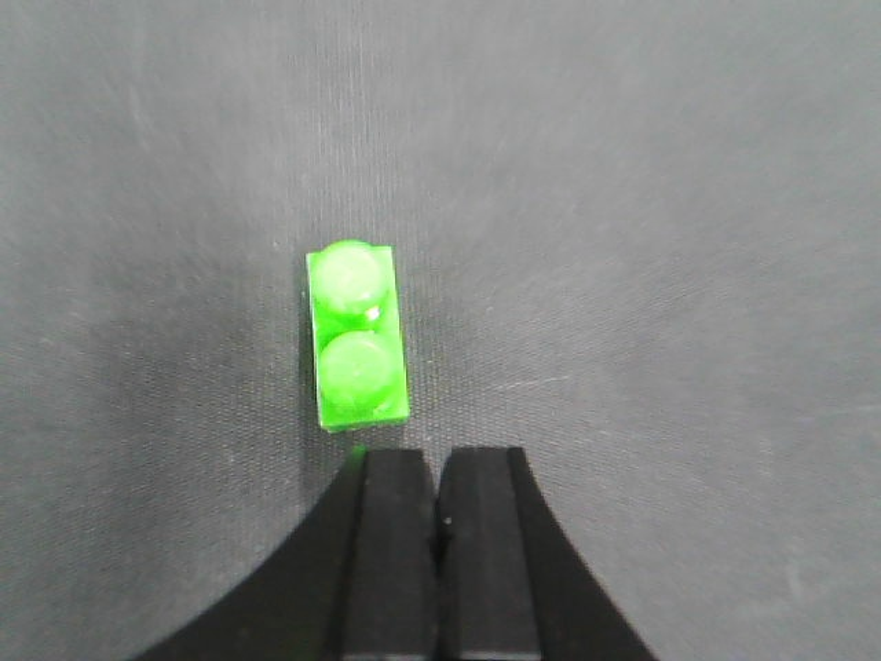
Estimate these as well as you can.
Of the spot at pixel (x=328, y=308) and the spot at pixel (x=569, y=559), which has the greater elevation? The spot at pixel (x=569, y=559).
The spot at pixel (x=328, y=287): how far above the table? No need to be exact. About 5 cm.
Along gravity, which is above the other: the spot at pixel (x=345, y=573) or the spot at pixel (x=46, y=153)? The spot at pixel (x=345, y=573).
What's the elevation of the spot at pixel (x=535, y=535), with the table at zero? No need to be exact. About 18 cm.
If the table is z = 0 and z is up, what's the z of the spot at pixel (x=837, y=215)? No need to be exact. About 0 cm.
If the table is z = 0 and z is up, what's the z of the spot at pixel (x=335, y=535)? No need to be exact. About 18 cm.
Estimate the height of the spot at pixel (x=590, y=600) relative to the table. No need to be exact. About 19 cm.
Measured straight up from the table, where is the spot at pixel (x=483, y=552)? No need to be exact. About 18 cm.
